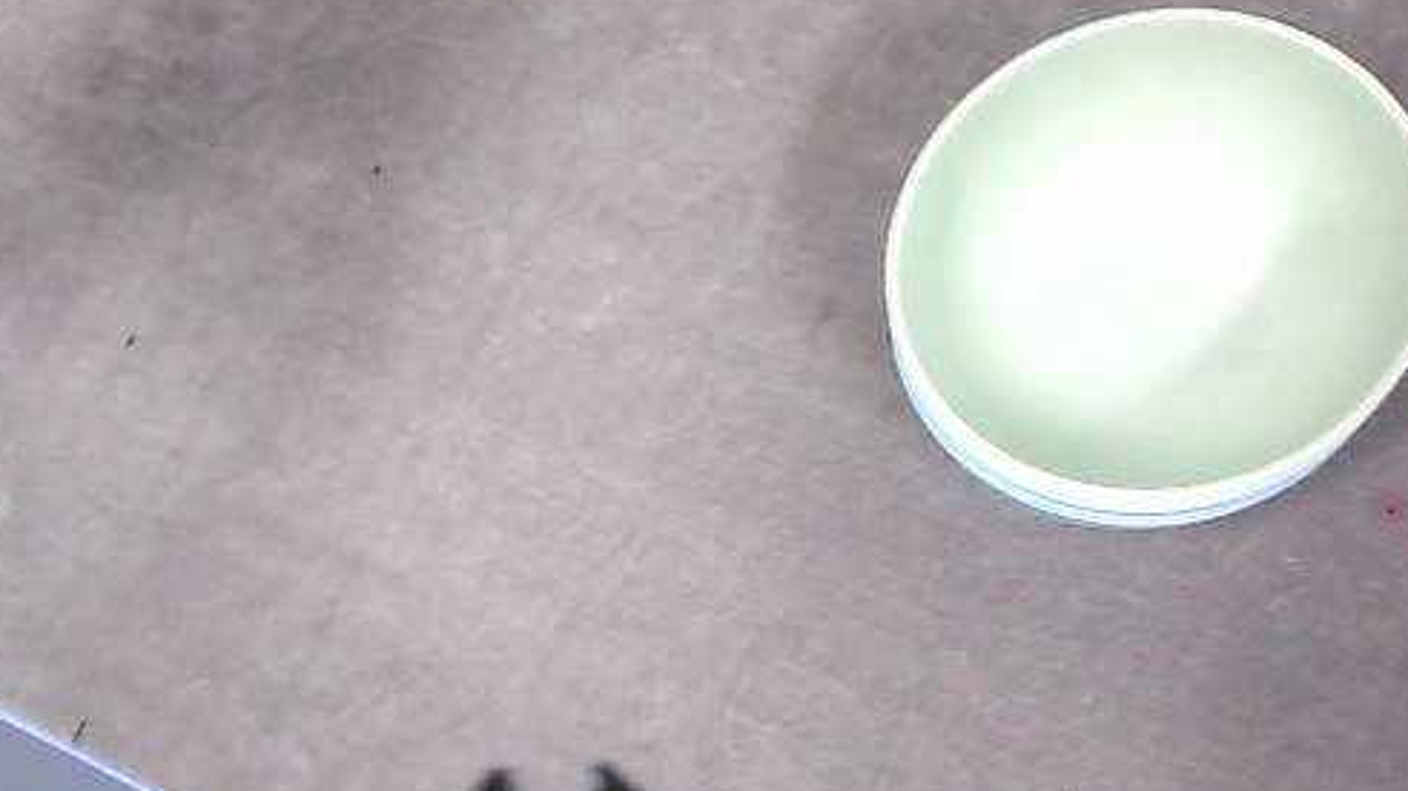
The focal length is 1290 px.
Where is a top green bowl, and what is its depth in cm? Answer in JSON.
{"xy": [1162, 256], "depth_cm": 40.2}
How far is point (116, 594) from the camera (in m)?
0.49
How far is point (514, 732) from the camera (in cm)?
44.3
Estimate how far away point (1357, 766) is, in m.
0.38
